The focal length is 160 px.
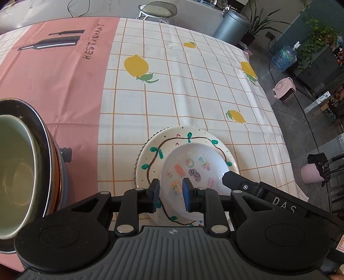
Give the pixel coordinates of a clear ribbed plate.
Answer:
(137,163)

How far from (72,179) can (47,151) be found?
0.092 meters

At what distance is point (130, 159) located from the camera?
0.197 m

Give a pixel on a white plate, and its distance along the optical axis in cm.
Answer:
[150,157], 18.7 cm

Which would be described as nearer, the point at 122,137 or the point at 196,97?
the point at 122,137

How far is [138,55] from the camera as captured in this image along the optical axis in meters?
0.280

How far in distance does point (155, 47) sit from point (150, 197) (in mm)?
321

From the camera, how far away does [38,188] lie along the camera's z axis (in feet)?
0.238

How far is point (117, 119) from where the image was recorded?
0.212m

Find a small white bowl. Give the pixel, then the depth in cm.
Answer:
[193, 159], 20.4 cm

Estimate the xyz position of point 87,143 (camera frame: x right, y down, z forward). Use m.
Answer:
(-0.108, 0.000, 0.184)

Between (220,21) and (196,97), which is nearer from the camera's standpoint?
(196,97)

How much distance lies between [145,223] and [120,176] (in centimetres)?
6.4

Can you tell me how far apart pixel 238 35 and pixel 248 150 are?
132.1 cm

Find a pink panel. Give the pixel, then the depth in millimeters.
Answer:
(53, 75), 201 millimeters

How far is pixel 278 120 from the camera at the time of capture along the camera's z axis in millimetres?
1099

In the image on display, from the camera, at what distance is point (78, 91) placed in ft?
0.681

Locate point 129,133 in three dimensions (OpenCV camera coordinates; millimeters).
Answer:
(-58, -14, 210)

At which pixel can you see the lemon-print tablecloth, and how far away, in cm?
(193, 86), 29.2 cm

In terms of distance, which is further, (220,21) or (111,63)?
(220,21)

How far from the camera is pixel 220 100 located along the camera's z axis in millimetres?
303

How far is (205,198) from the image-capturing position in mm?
88
